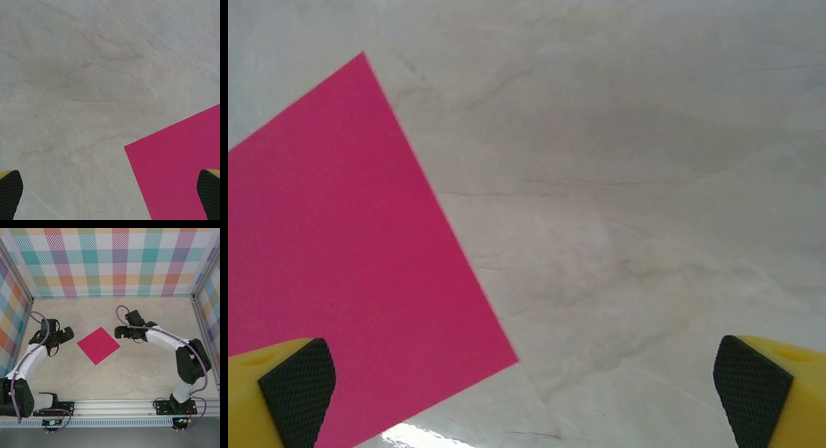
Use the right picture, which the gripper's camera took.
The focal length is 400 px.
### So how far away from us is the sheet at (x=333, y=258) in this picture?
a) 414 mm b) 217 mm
b

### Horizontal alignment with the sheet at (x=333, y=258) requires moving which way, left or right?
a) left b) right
a

